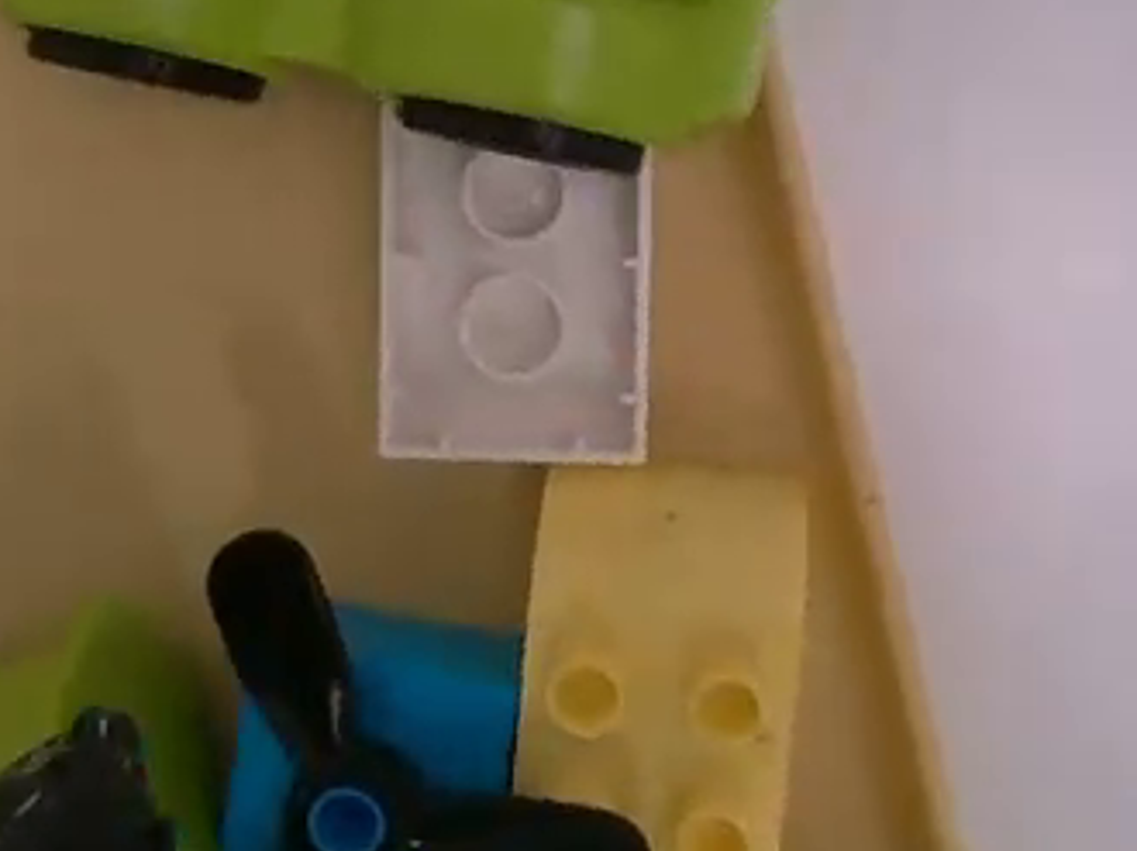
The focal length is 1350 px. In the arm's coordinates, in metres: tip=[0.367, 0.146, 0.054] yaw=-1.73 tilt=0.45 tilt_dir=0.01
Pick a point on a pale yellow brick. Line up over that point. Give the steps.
Pale yellow brick: at (680, 652)
Spot straight below the gripper: (701, 592)
Gap right in the picture ≈ -0.003 m
Gap up in the picture ≈ -0.007 m
Picture right, in the arm's axes = (cos(yaw), sin(yaw)) = (cos(-1.73), sin(-1.73)) = (-0.159, -0.987)
Picture up, in the arm's axes = (-sin(yaw), cos(yaw)) = (0.987, -0.159)
Move = gap right × picture right + gap up × picture up = -0.003 × (-0.159, -0.987) + (-0.007) × (0.987, -0.159) = (-0.006, 0.004) m
Goal = tip + move = (0.367, 0.146) + (-0.006, 0.004) = (0.361, 0.150) m
Distance to move = √((-0.006)² + 0.004²) = 0.007 m
Lined up to begin with (within 0.02 m)? 0.007 < 0.02, so yes
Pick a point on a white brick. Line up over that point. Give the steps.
White brick: at (511, 311)
Spot straight below the gripper: (701, 592)
Gap right in the picture ≈ -0.023 m
Gap up in the picture ≈ 0.033 m
Picture right, in the arm's axes = (cos(yaw), sin(yaw)) = (cos(-1.73), sin(-1.73)) = (-0.159, -0.987)
Picture up, in the arm's axes = (-sin(yaw), cos(yaw)) = (0.987, -0.159)
Move = gap right × picture right + gap up × picture up = -0.023 × (-0.159, -0.987) + 0.033 × (0.987, -0.159) = (0.036, 0.017) m
Goal = tip + move = (0.367, 0.146) + (0.036, 0.017) = (0.403, 0.163) m
Distance to move = √(0.036² + 0.017²) = 0.040 m
Lined up to begin with (within 0.02 m)? 0.040 ≥ 0.02, so no
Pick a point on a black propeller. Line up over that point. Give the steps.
Black propeller: at (349, 821)
Spot straight below the gripper: (701, 592)
Gap right in the picture ≈ -0.040 m
Gap up in the picture ≈ -0.024 m
Picture right, in the arm's axes = (cos(yaw), sin(yaw)) = (cos(-1.73), sin(-1.73)) = (-0.159, -0.987)
Picture up, in the arm's axes = (-sin(yaw), cos(yaw)) = (0.987, -0.159)
Move = gap right × picture right + gap up × picture up = -0.040 × (-0.159, -0.987) + (-0.024) × (0.987, -0.159) = (-0.017, 0.043) m
Goal = tip + move = (0.367, 0.146) + (-0.017, 0.043) = (0.350, 0.189) m
Distance to move = √((-0.017)² + 0.043²) = 0.046 m
Lined up to begin with (within 0.02 m)? 0.046 ≥ 0.02, so no
